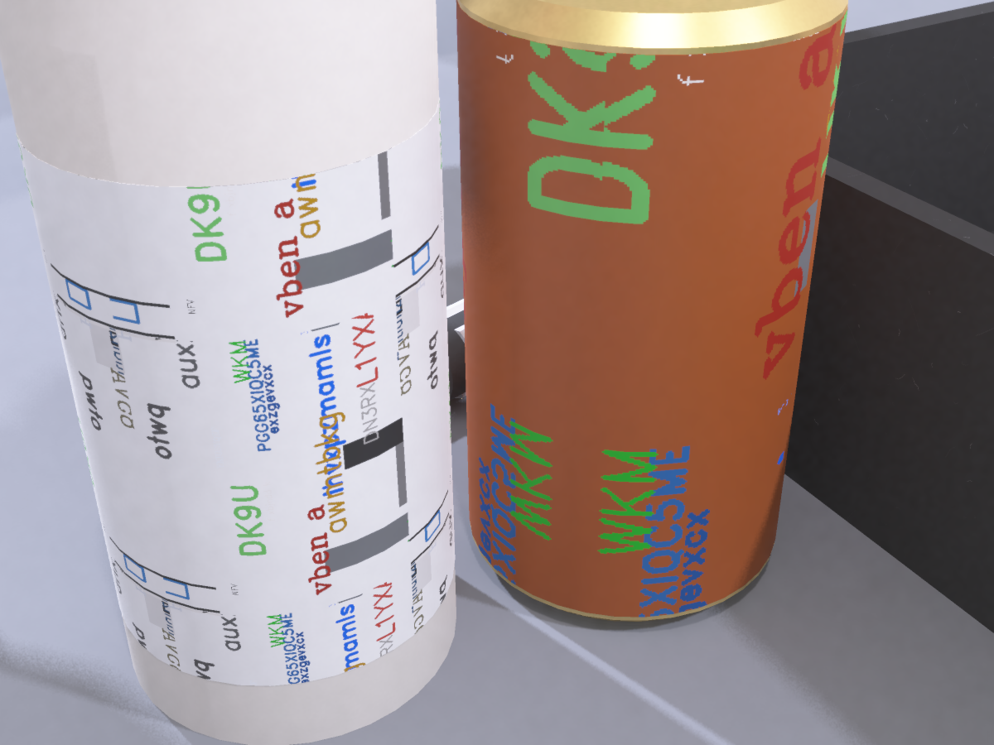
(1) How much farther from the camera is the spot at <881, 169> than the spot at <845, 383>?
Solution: 0.090 m
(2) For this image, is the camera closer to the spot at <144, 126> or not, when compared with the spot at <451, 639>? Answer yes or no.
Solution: yes
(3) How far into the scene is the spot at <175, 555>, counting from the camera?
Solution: 0.208 m
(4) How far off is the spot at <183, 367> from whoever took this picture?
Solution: 0.187 m
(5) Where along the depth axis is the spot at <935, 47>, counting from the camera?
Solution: 0.348 m
